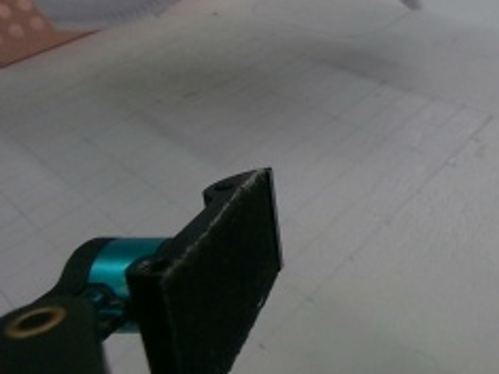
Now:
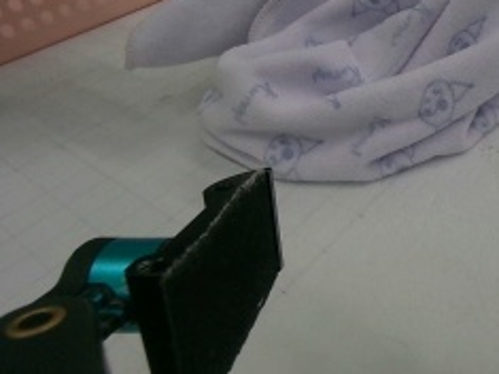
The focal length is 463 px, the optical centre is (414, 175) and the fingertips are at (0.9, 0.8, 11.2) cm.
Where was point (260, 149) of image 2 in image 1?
[286, 150]
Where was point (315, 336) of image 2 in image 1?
[340, 346]
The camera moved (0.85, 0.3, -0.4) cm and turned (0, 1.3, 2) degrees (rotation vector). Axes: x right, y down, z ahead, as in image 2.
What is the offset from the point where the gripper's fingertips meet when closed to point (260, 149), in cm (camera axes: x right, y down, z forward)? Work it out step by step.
Match in image 1: (286, 150)
Lens distortion: small
With the camera's turn undone = (286, 150) rotated by (0, -1.3, -2) degrees = (274, 155)
Parallax in x = 274 - 260 = 14 px
Pixels from centre = 274 - 414 = -140 px
Depth = (focal length × move right - pixels from centre × move ahead) / parallax = (463 × 0.85 - (-140) × (-0.4)) / 14 = (393.55 - 56) / 14 = 337.55 / 14 = 24.1 cm
Right of the camera = (x - centre x) × depth / focal length = (260 - 414) × 24.1 / 463 = -8.0 cm
Down from the camera = (y - centre y) × depth / focal length = (149 - 175) × 24.1 / 463 = -1.4 cm
From the fingertips = (right, down, depth) - fingertips = (-8.0, -1.4, 24.1) - (0.9, 0.8, 11.2) = (-8.9, -2.2, 12.9) cm
Between the fingers? no
